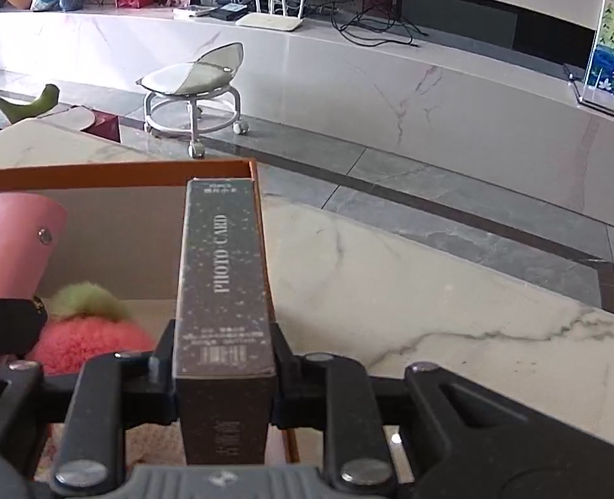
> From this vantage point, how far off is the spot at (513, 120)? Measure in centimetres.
122.4 centimetres
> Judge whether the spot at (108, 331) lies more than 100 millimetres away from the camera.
yes
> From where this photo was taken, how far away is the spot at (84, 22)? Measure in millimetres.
1580 millimetres
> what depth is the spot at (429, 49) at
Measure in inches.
53.1 inches
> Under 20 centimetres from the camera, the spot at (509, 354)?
no
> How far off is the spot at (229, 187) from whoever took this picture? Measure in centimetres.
15.2 centimetres
